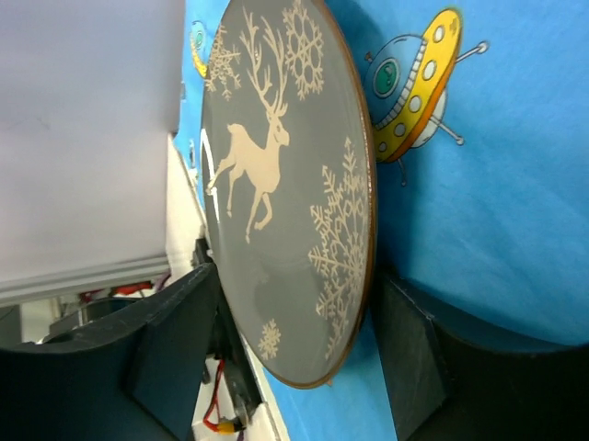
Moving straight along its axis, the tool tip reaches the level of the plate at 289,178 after 6.2 centimeters.
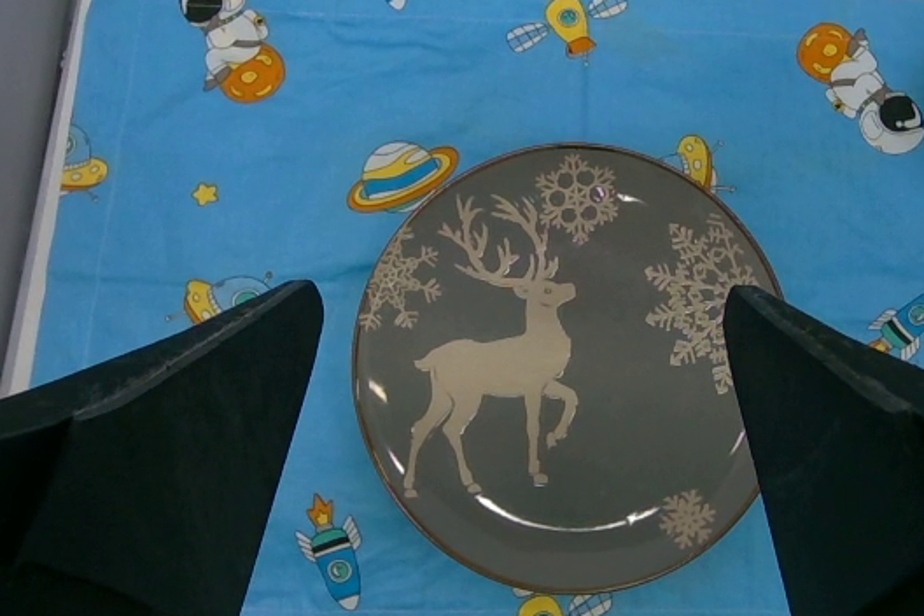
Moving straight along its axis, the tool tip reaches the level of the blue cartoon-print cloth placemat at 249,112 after 19.1 centimeters.
